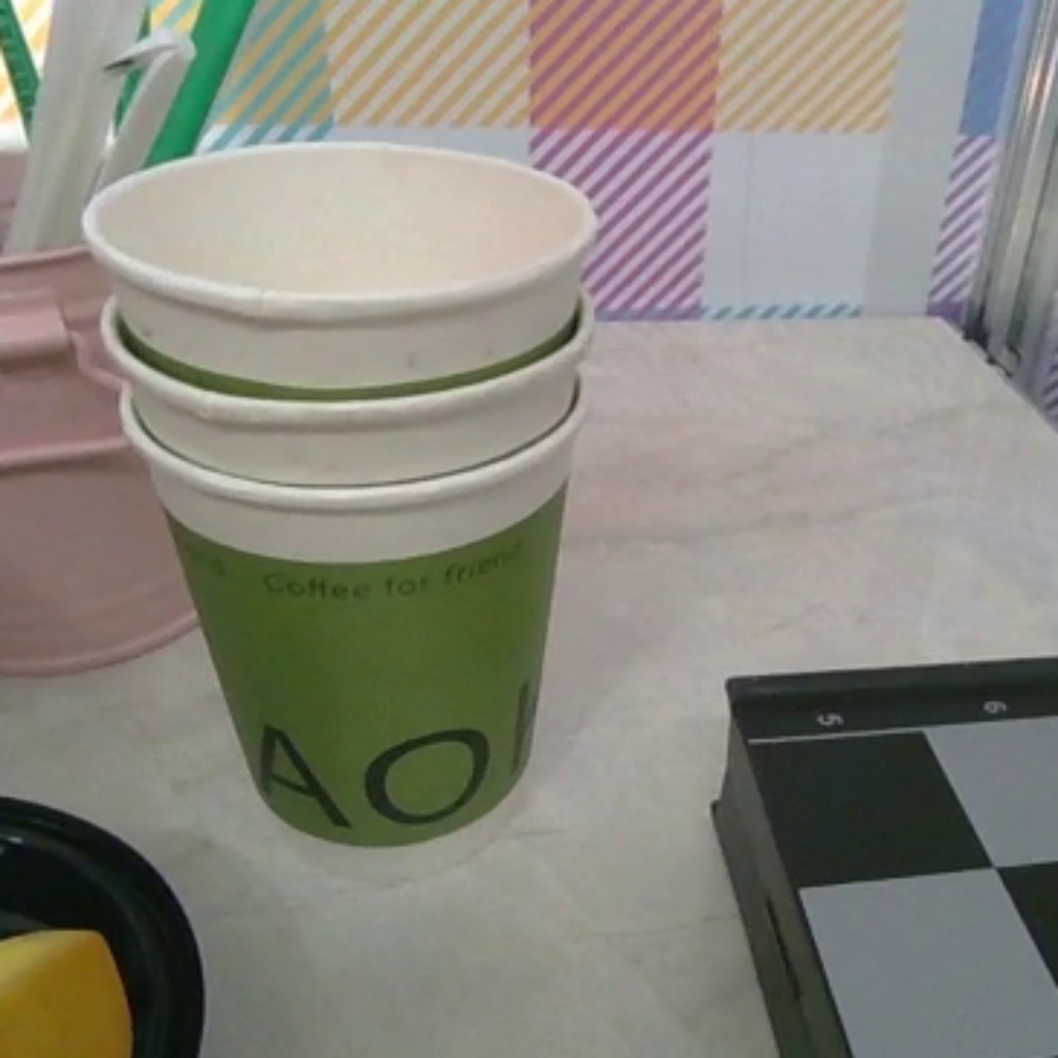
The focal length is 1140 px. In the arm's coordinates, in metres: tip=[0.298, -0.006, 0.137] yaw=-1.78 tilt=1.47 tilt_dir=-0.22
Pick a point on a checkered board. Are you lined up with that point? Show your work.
Checkered board: at (1015, 879)
Going straight down, the gripper lands: below the image
Error right in the image ≈ 0.070 m
Error up in the image ≈ 0.093 m
Image right, in the arm's axes = (cos(yaw), sin(yaw)) = (cos(-1.78), sin(-1.78)) = (-0.208, -0.978)
Image up, in the arm's axes = (-sin(yaw), cos(yaw)) = (0.978, -0.208)
Move = error right × image right + error up × image up = 0.070 × (-0.208, -0.978) + 0.093 × (0.978, -0.208) = (0.076, -0.088) m
Goal = tip + move = (0.298, -0.006) + (0.076, -0.088) = (0.374, -0.094) m
Distance to move = √(0.076² + (-0.088)²) = 0.116 m
Lined up (within 0.02 m)? 0.116 ≥ 0.02, so no
